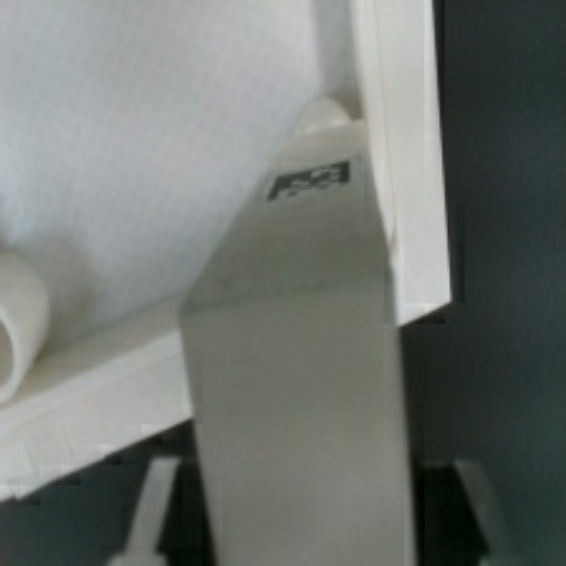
For my depth test, please say which of the spot at pixel (372, 97) and the empty round socket at pixel (21, 317) is the farther object.
the empty round socket at pixel (21, 317)

Determine whether the spot at pixel (392, 162) or the spot at pixel (516, 168) is closer to the camera.
the spot at pixel (392, 162)

Could you estimate how far the spot at pixel (6, 41) is from the camera? I need it in cm. No need to be exact. Spell it out.
eighteen centimetres

Depth of the spot at pixel (44, 468) from the viewer? I need it in cm. No need to be exact. Spell it out.
twenty-one centimetres

